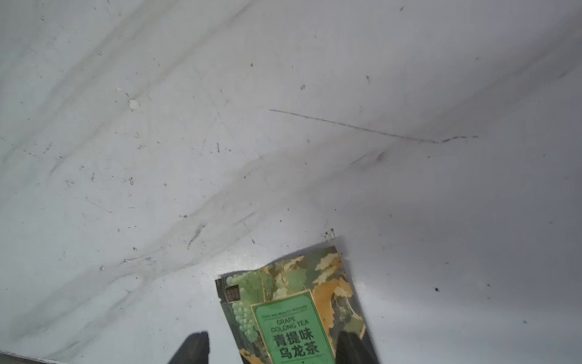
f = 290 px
What's the camera's distance to the spot at pixel (280, 17), in cm? Use a full sentence. -> The camera is separated from the spot at pixel (280, 17) by 15.3 cm.
What's the camera's distance to the spot at pixel (296, 12), in cm? Use a full sentence. -> The camera is separated from the spot at pixel (296, 12) by 15.1 cm.
What's the camera's distance to the spot at pixel (518, 235), in cm? Use a full sentence. -> The camera is separated from the spot at pixel (518, 235) by 13.4 cm.
What's the camera's distance to the spot at pixel (475, 99), in cm? Use a full sentence. -> The camera is separated from the spot at pixel (475, 99) by 13.4 cm.
What's the camera's distance to the spot at pixel (380, 256), in cm? Use a full sentence. -> The camera is separated from the spot at pixel (380, 256) by 15.0 cm.
